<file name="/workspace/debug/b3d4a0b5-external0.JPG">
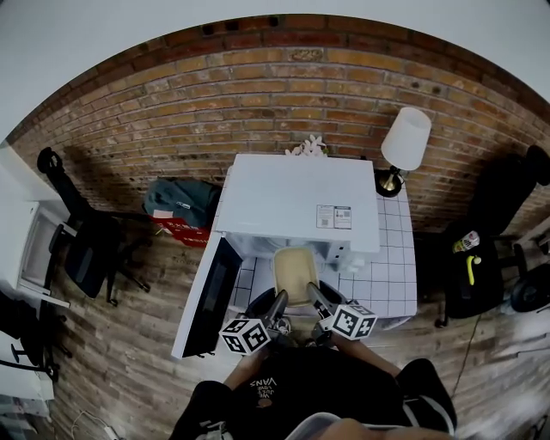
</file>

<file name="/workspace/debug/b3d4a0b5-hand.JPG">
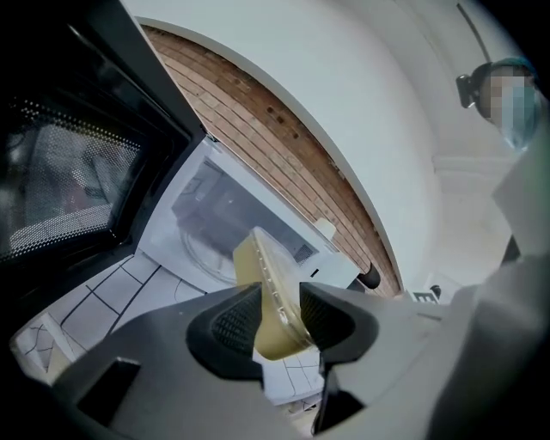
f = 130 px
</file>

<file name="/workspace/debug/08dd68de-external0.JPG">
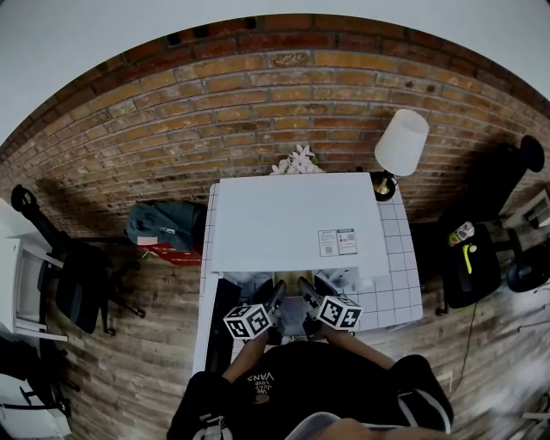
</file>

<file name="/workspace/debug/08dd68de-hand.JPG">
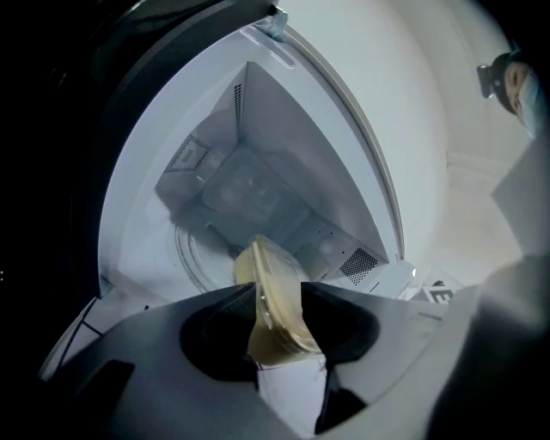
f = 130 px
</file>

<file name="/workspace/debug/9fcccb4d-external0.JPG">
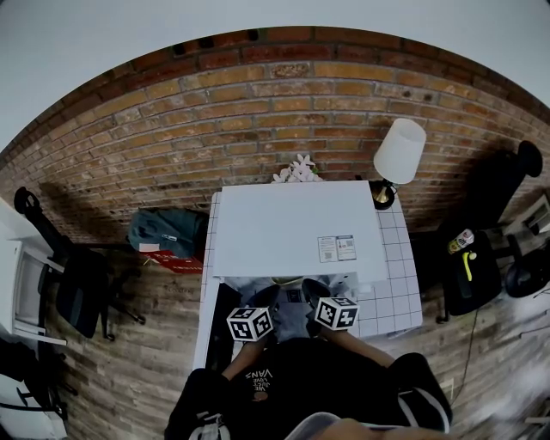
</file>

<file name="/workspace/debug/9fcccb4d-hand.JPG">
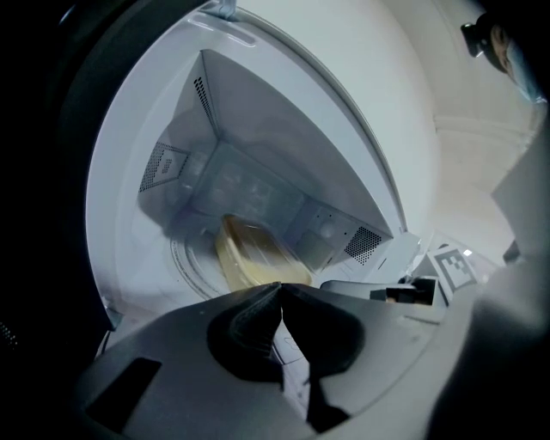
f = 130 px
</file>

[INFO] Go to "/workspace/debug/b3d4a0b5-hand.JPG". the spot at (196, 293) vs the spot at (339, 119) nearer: the spot at (196, 293)
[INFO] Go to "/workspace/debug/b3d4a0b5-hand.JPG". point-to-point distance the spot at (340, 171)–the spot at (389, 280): 1.76 metres
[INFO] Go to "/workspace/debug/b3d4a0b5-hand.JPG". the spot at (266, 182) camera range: 0.20 metres
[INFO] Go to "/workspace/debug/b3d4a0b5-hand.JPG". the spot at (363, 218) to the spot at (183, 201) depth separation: 0.59 metres
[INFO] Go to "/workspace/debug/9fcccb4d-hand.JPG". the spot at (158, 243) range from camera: 0.13 metres
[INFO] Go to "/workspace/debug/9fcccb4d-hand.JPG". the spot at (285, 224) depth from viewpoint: 0.40 metres
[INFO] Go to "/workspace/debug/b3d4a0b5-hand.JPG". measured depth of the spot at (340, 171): 0.75 metres
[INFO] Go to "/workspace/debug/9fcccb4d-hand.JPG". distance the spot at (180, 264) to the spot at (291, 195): 0.31 metres
